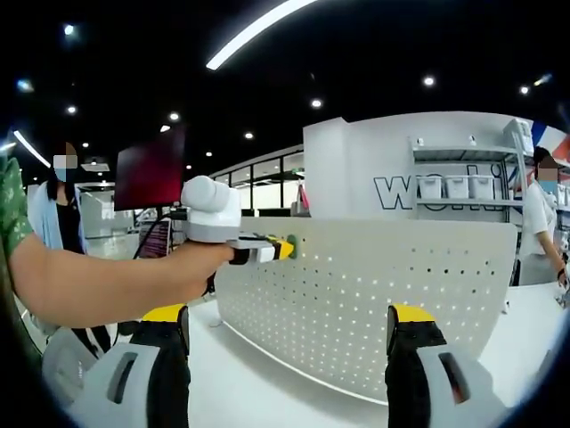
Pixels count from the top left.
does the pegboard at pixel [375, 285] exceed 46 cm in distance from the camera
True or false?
False
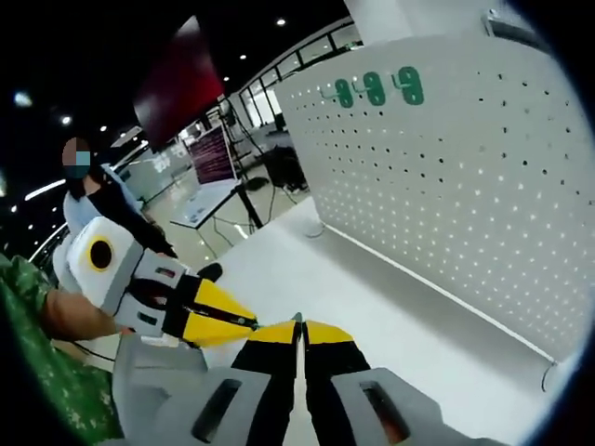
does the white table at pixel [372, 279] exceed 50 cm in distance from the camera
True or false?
False
